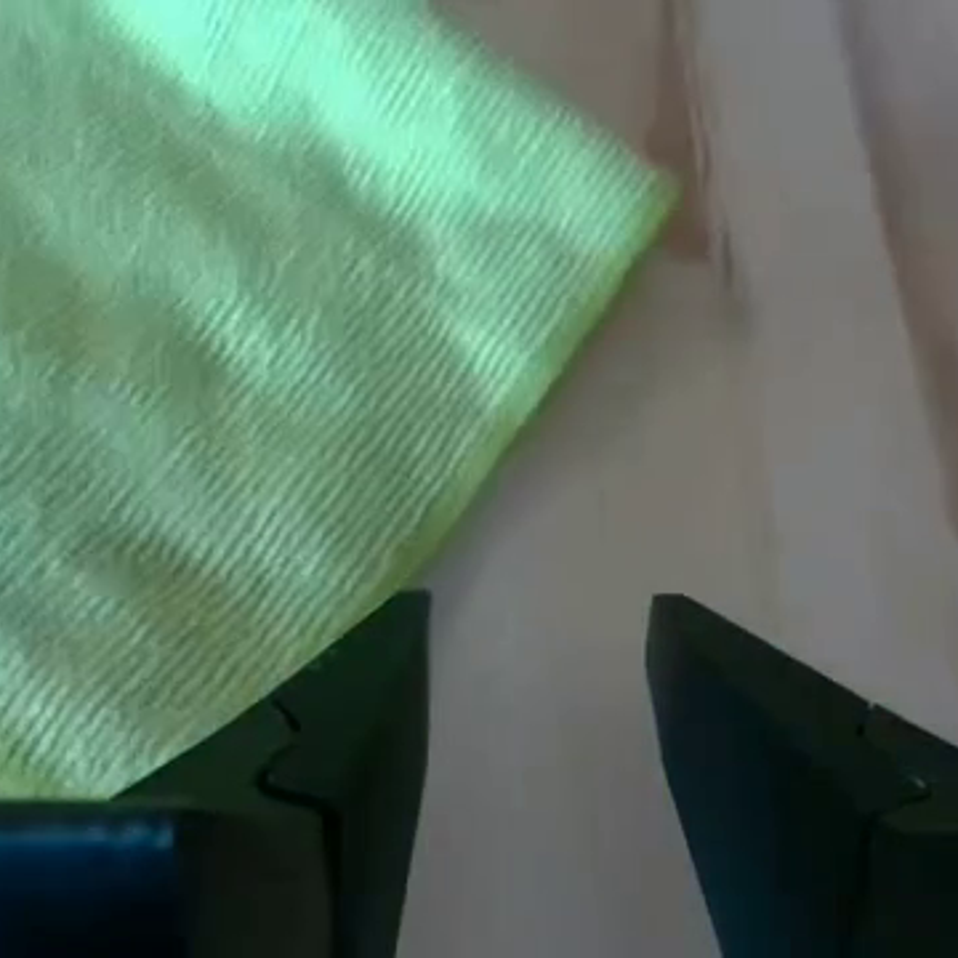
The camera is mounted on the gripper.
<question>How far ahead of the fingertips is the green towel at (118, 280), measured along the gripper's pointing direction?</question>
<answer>5.1 centimetres forward.</answer>
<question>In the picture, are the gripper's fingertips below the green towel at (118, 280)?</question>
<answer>Yes.</answer>
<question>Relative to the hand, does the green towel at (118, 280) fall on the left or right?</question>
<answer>For the green towel at (118, 280), it's left.</answer>
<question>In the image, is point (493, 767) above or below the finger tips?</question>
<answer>Point (493, 767) appears below the finger tips in the image.</answer>
